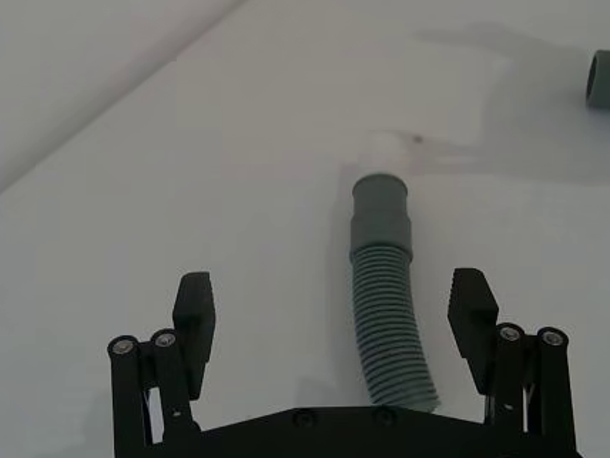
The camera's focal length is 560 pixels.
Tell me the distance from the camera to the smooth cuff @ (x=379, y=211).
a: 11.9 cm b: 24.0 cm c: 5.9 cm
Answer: b
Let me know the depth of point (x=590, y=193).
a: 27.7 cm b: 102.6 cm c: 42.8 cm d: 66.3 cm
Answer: a
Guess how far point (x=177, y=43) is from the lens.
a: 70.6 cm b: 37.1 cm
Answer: b
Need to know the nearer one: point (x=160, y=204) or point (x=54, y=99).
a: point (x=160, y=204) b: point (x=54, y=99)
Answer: a
